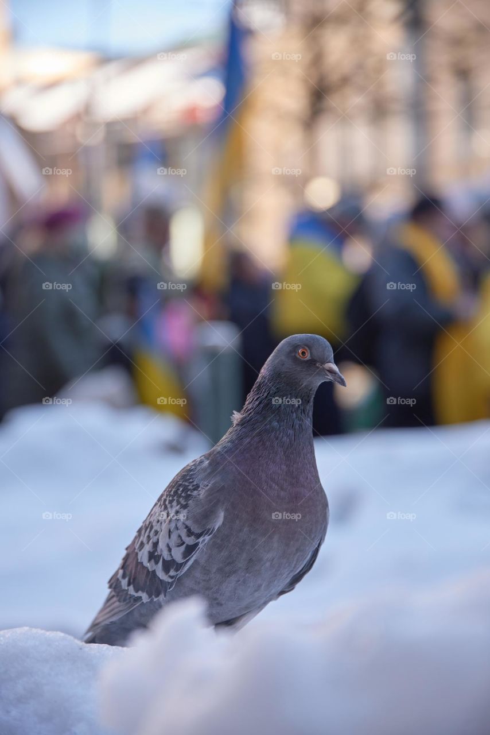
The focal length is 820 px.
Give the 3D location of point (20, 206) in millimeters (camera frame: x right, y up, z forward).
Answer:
(-2718, 1952, 9906)

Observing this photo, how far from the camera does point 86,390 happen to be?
7492mm

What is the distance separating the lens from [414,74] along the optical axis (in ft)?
65.8

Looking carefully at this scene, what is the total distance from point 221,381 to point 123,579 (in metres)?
3.39

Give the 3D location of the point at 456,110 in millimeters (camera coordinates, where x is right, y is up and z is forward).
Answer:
(5772, 7009, 22297)

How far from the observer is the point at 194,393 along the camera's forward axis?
6984mm

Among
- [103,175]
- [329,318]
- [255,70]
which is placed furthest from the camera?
[103,175]

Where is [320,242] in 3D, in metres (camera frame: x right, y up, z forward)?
(0.62, 1.03, 6.68)

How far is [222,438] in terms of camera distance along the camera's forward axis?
206 centimetres

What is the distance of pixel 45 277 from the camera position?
6.93m

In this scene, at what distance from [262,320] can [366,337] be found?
90 cm

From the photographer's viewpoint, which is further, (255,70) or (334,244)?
(255,70)

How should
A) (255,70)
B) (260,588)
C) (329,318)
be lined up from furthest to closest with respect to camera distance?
(255,70) → (329,318) → (260,588)

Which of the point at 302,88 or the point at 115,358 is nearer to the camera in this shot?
the point at 115,358

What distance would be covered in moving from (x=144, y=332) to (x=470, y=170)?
19966 mm

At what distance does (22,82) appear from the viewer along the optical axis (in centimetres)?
2647

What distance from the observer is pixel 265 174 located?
20.8 m

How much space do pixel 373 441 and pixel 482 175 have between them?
1758 cm

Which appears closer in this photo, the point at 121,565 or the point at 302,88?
the point at 121,565

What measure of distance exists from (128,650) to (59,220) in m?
6.02

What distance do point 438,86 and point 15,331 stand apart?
611 inches

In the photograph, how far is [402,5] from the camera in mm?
15219

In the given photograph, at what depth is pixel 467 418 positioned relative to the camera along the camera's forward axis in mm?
6285
